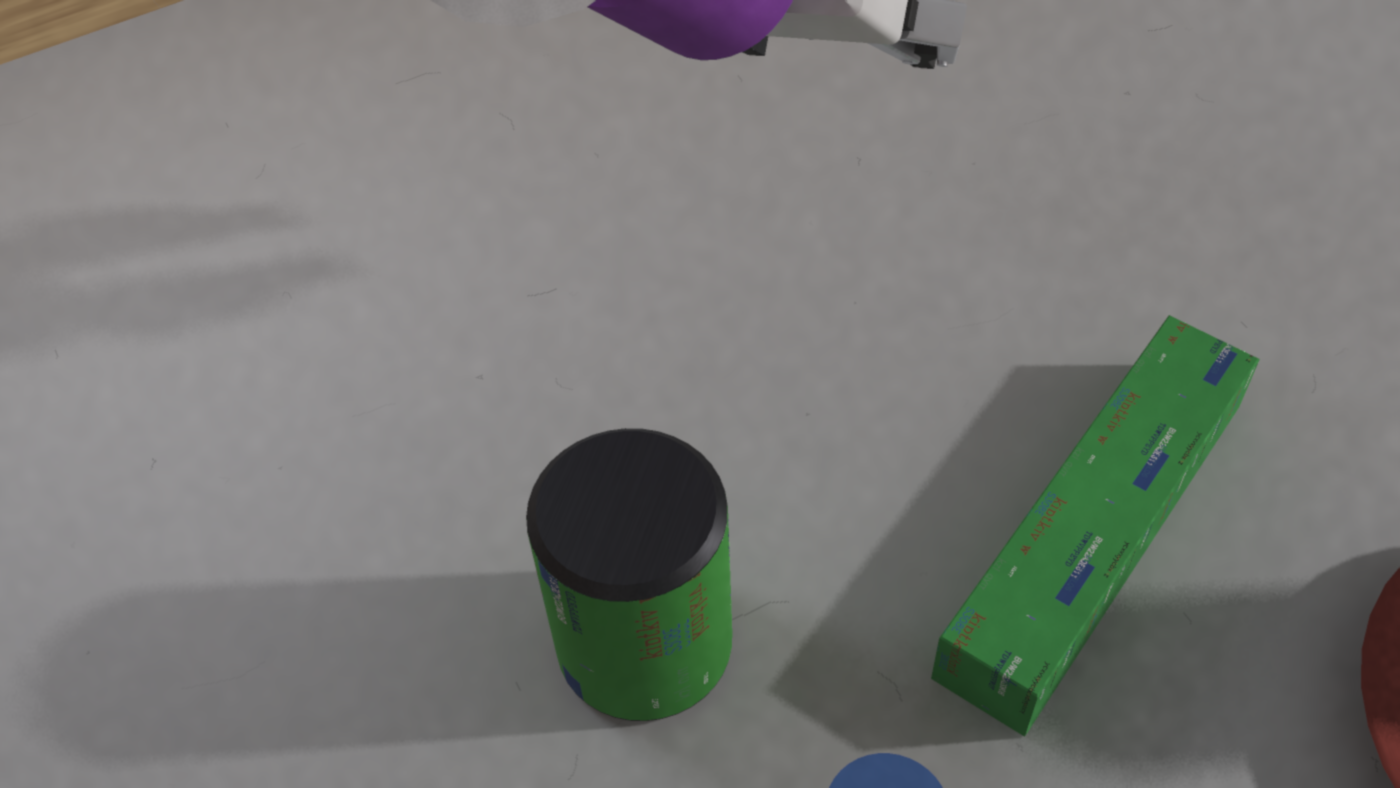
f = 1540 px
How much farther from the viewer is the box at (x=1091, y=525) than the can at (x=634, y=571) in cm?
9 centimeters.
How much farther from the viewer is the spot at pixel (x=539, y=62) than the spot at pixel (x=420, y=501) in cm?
17 centimeters.
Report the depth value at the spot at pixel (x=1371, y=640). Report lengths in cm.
61 centimeters.
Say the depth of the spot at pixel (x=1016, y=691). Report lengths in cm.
60 centimeters.
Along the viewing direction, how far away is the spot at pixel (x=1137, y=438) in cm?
66 centimeters.
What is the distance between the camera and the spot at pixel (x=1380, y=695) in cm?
60 centimeters.
